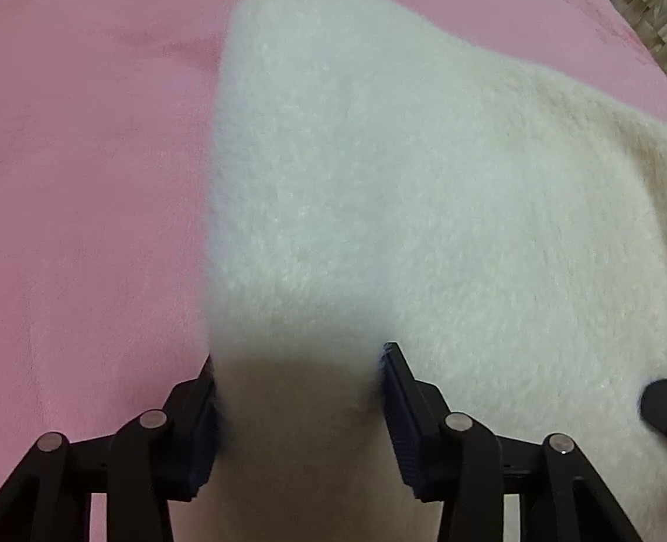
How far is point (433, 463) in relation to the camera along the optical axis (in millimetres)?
76

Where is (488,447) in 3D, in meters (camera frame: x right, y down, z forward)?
(0.038, 0.042, 0.073)

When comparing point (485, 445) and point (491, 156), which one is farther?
point (491, 156)

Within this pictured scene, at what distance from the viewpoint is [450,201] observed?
0.581 ft

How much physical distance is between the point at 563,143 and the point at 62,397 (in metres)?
0.353

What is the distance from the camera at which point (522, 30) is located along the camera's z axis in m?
0.299

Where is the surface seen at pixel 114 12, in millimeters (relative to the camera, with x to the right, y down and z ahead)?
(-212, -260, 238)

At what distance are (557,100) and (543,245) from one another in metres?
0.125

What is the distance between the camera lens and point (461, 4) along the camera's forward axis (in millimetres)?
294

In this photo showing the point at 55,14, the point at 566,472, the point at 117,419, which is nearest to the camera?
the point at 566,472

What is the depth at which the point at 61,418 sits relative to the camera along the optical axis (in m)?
0.145

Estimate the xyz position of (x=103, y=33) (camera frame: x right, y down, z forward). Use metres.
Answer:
(-0.209, -0.222, 0.228)

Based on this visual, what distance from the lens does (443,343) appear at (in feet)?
0.539

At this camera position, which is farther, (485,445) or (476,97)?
(476,97)

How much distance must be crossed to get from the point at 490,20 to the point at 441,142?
0.256 meters

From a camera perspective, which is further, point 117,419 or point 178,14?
point 178,14

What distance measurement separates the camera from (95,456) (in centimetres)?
6.4

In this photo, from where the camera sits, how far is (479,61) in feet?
0.687

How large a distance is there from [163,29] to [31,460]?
0.323 m

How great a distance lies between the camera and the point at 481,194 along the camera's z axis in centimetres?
18.3

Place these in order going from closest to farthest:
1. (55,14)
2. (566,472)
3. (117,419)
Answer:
(566,472), (117,419), (55,14)

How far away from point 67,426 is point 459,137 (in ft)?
0.907

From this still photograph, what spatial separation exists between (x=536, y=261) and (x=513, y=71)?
14.4 cm
